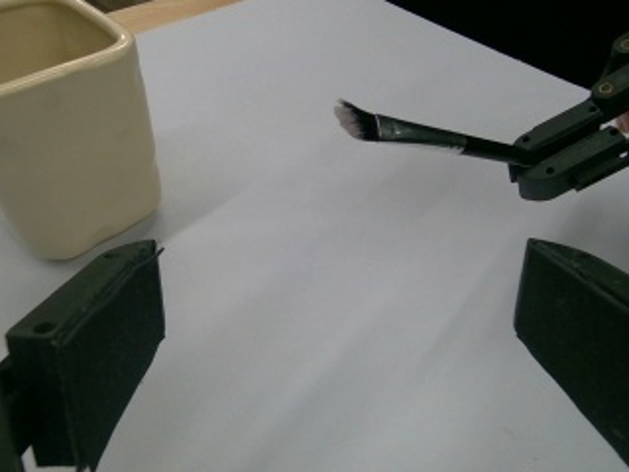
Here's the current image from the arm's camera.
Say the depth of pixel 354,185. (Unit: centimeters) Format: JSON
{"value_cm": 30}
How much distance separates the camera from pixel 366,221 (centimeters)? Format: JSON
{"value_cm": 28}
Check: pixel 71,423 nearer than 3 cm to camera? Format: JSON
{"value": false}
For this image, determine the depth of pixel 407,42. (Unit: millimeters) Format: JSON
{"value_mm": 469}
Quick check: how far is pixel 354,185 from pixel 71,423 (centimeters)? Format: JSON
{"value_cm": 26}
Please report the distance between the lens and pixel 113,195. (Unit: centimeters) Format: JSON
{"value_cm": 22}
